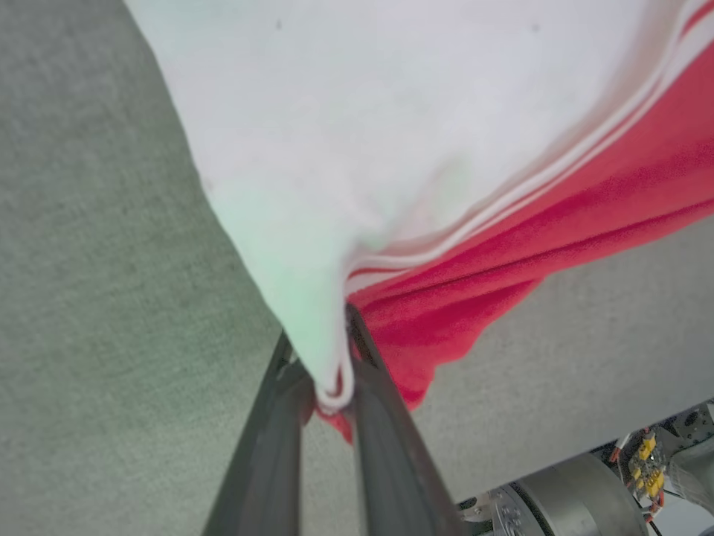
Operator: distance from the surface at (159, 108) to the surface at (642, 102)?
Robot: 14 centimeters
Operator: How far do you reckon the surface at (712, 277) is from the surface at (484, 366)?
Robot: 11 centimeters
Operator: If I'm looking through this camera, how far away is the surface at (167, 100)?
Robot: 9 centimeters
